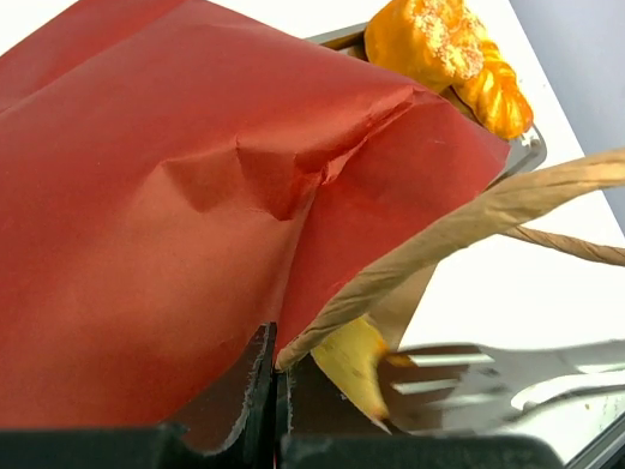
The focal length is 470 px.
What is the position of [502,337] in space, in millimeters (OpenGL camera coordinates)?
(201, -109, -489)

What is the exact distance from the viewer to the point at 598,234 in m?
0.653

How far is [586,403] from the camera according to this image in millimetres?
517

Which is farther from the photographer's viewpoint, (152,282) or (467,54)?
(467,54)

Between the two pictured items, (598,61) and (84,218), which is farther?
(598,61)

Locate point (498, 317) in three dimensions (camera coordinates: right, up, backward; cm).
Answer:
(20.0, -8.9, -49.7)

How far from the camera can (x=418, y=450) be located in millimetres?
33

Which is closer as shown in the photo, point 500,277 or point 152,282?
point 152,282

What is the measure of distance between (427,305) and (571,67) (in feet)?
1.765

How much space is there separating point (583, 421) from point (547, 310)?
12.7 centimetres

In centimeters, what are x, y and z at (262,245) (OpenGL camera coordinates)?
(-2.2, -0.5, -20.2)

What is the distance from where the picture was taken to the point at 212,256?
19.9 cm

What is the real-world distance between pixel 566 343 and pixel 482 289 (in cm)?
13.8

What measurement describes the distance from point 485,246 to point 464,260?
4.3cm

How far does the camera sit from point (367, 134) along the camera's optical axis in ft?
0.695

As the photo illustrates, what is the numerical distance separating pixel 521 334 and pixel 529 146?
272mm

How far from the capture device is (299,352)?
0.118 m

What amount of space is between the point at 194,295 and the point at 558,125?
0.685 metres

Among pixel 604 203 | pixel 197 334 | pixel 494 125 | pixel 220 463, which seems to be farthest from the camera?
pixel 604 203

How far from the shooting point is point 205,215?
0.205 metres

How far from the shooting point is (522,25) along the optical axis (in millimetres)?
800

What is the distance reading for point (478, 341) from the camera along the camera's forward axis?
1.544ft

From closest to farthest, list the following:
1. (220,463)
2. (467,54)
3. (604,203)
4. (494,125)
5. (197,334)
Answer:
1. (220,463)
2. (197,334)
3. (467,54)
4. (494,125)
5. (604,203)
